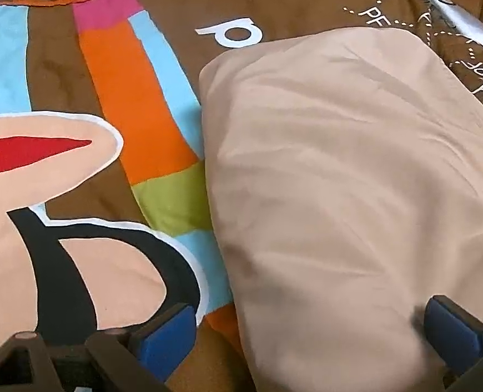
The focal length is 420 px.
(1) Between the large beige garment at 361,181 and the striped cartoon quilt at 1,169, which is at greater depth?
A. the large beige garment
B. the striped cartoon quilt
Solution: B
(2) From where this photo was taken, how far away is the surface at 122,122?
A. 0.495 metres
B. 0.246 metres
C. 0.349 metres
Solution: C
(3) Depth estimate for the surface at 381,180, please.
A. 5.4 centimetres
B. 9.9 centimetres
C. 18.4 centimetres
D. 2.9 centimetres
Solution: C
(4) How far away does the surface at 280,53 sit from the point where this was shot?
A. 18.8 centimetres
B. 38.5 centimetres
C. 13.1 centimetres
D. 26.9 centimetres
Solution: D
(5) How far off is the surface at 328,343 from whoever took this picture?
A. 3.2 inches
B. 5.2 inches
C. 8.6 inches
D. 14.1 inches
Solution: B
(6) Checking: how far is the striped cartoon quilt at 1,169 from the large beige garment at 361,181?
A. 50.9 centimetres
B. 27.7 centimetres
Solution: B
